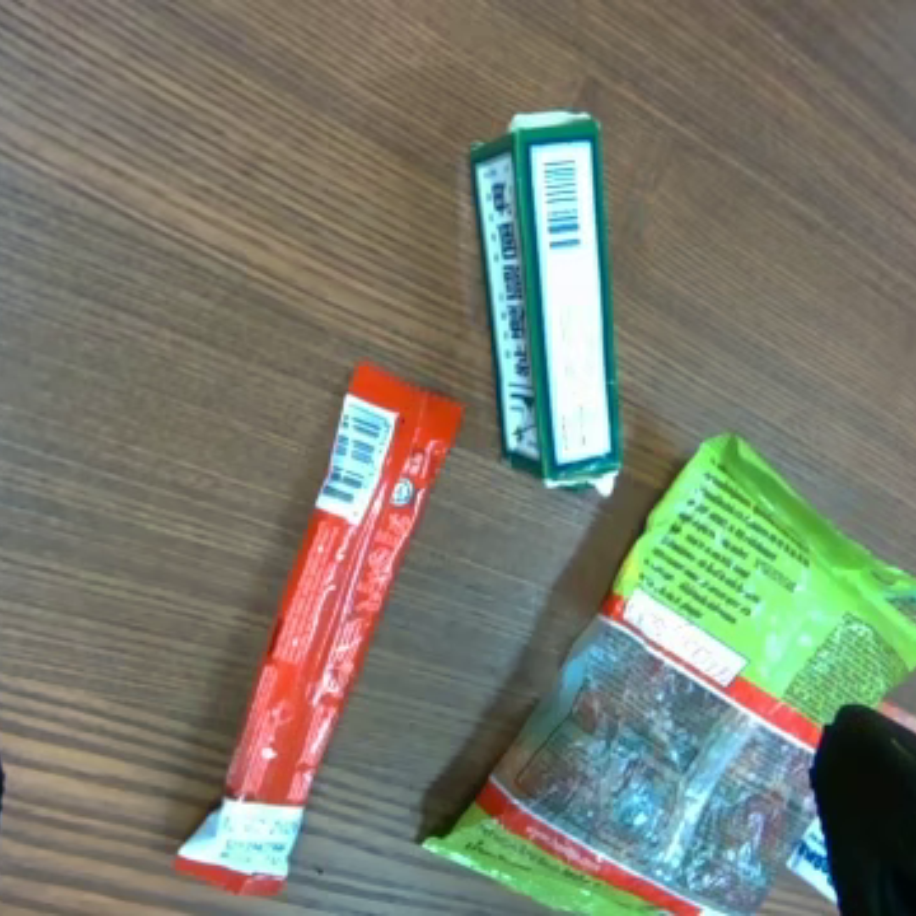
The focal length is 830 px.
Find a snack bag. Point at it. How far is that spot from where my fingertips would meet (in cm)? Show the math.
Where the fingertips would meet: pixel (404, 752), depth ≈ 9.5 cm
Snack bag: pixel (400, 421), depth ≈ 23.6 cm
Forward = object depth - fingertip depth = 23.6 - 9.5 = 14.1 cm
Right of the fingertips ≈ -0.3 cm
Down from the fingertips ≈ -4.5 cm
Distance = √(forward² + right² + down²) = √(14.1² + (-0.3)² + (-4.5)²) = 14.8 cm
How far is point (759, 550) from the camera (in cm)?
26.5
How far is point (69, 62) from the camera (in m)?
0.196
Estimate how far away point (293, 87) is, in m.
0.216
